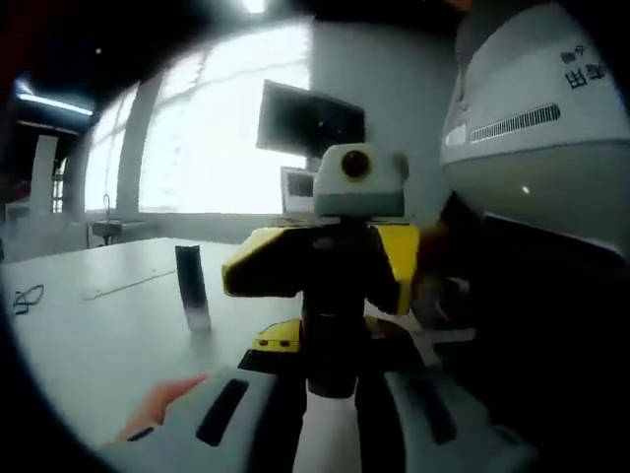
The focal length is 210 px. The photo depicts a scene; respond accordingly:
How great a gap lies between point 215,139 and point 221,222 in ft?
2.154

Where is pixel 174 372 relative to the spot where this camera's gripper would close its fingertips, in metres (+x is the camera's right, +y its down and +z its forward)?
(-0.168, 0.117, 0.028)

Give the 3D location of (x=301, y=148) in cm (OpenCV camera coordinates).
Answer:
(-9.7, -39.3, 96.7)

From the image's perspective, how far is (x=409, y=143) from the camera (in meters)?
1.150

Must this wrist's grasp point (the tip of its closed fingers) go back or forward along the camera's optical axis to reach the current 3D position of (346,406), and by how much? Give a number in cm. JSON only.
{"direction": "forward", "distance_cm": 2.6}

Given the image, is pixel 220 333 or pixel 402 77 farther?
pixel 402 77

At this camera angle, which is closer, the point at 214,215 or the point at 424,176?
the point at 424,176

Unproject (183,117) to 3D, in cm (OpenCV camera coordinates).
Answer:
(-126.5, -101.8, 140.4)

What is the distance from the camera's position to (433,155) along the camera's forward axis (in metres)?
1.126

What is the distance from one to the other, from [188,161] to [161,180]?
1.290 feet

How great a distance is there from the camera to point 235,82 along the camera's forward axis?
1.313 m

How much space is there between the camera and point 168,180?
146.4cm

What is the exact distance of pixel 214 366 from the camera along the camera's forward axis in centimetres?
18.3

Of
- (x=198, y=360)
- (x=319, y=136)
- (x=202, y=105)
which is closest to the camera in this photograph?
(x=198, y=360)

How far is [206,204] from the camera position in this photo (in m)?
1.415

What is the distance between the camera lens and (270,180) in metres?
1.321

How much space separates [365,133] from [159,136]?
193.0 cm

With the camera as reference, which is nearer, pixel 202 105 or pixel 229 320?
pixel 229 320

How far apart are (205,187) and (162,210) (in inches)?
22.77

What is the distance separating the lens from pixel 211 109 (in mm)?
1359

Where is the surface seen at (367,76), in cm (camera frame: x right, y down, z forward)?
(32.6, -107.4, 116.0)

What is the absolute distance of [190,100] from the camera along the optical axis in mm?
1385

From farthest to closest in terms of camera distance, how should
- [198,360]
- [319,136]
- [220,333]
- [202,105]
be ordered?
1. [202,105]
2. [319,136]
3. [220,333]
4. [198,360]

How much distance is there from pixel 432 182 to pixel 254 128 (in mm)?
1255

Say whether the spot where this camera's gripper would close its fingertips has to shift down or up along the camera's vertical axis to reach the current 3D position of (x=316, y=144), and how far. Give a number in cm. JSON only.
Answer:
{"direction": "up", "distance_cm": 48.0}

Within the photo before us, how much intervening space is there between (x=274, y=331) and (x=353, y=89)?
1503 millimetres

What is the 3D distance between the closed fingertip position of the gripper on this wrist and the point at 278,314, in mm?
236
